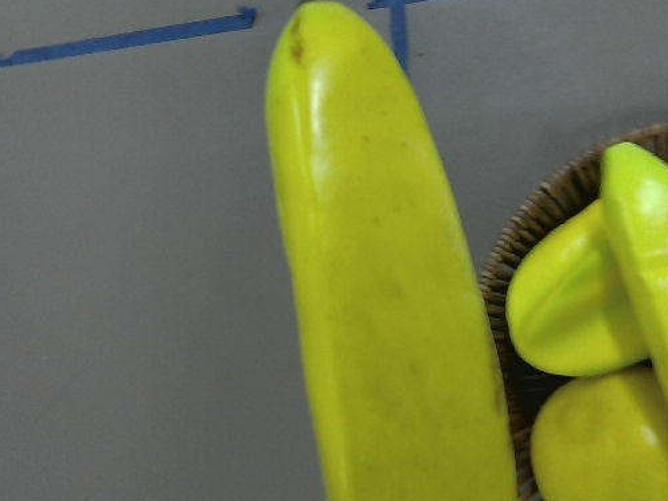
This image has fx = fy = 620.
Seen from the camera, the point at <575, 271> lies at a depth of twenty-six centimetres.
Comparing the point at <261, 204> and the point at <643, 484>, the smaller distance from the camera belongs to the point at <643, 484>.
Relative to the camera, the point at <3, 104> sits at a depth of forty-one centimetres.
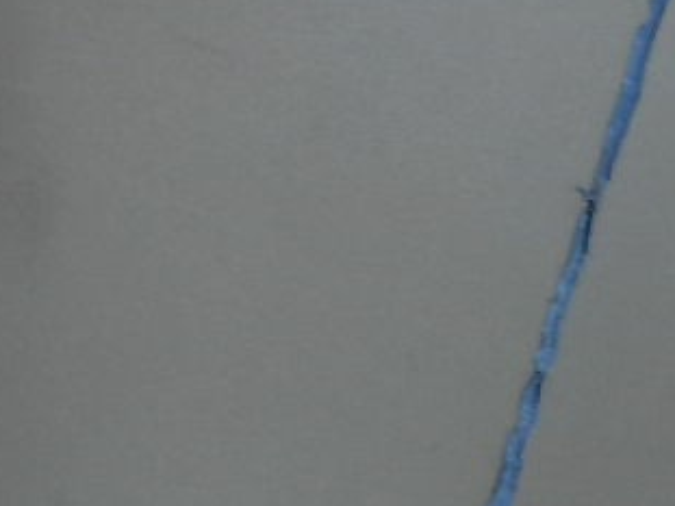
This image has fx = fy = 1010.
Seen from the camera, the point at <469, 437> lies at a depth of thirty-three centimetres.
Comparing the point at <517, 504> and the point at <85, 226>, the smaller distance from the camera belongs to the point at <85, 226>.
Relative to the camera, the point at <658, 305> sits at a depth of thirty-six centimetres.
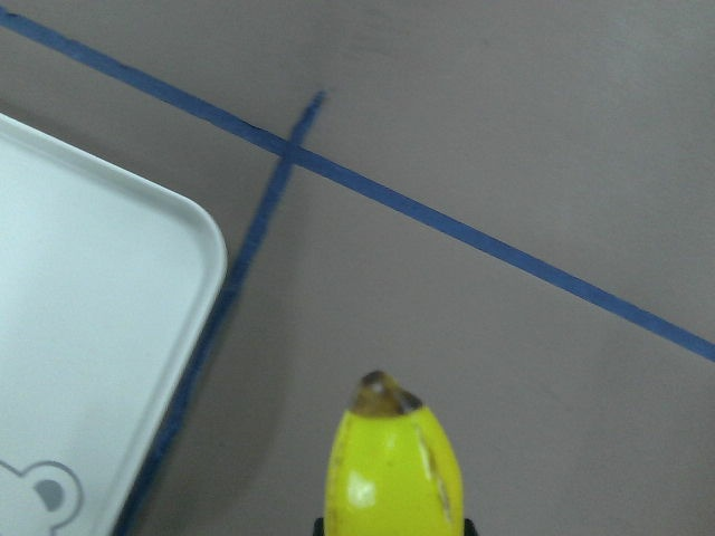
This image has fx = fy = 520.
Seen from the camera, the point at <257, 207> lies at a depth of twenty-nine centimetres.
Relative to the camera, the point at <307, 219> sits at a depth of twenty-nine centimetres.
